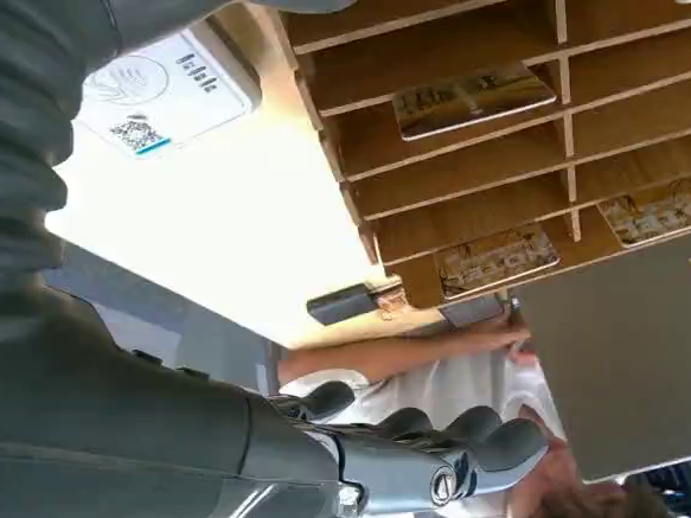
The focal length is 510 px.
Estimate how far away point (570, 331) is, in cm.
41.1
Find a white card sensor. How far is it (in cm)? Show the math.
Location: (164, 90)
Edges: (89, 128), (239, 60)
Span in the image = sqrt((239 - 89)^2 + (128 - 60)^2) = 165 px
Actual span: about 8.5 cm
Distance from the camera = focal length * actual span / span in the image = 510 * 8.5 / 165 = 26.3 cm
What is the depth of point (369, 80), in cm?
20.6
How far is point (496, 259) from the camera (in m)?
0.243
